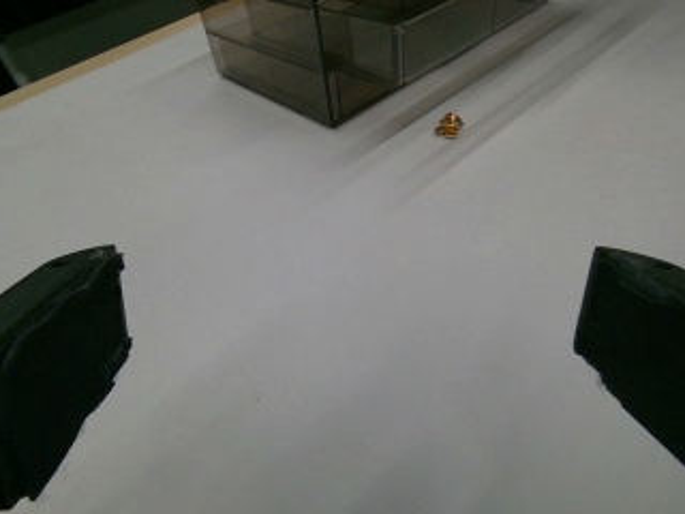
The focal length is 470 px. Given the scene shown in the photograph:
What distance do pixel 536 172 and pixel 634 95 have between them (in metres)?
0.095

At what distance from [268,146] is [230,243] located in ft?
0.267

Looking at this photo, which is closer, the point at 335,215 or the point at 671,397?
the point at 671,397

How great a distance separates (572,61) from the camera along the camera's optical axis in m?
0.308

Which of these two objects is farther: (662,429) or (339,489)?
(339,489)

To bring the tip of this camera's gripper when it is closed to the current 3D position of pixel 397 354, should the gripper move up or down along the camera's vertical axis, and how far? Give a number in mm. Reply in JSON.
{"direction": "down", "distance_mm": 34}

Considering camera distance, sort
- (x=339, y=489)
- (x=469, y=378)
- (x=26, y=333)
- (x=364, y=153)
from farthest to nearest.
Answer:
(x=364, y=153), (x=469, y=378), (x=339, y=489), (x=26, y=333)

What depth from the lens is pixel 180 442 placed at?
156 mm

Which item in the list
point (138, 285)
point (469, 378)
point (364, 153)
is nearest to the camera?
point (469, 378)

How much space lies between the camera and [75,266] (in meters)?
0.078

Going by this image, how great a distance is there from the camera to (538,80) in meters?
0.296

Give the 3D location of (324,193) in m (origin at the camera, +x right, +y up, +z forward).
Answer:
(-0.010, 0.033, 0.241)

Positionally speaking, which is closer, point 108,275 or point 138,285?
point 108,275

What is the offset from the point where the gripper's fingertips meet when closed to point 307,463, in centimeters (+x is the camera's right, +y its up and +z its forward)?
(-1.5, -6.4, 3.5)

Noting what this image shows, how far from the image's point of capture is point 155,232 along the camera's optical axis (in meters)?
0.234

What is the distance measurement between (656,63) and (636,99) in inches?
1.91

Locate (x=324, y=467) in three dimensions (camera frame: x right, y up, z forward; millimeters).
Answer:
(-6, -66, 145)

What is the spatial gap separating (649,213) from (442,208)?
87 millimetres

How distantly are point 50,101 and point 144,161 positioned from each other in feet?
0.508

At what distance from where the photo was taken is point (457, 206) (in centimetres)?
22.3

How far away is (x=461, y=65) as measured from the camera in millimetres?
321

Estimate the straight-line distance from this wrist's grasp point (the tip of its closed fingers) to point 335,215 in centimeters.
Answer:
11.8

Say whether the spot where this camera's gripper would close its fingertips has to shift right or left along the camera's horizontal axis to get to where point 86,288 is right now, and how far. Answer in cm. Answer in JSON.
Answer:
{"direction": "left", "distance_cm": 4.7}

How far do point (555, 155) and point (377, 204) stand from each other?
9.6 centimetres

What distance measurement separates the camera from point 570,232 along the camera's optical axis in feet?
0.670

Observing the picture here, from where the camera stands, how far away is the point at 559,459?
141mm

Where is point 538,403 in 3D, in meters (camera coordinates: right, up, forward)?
(0.063, -0.048, 0.153)
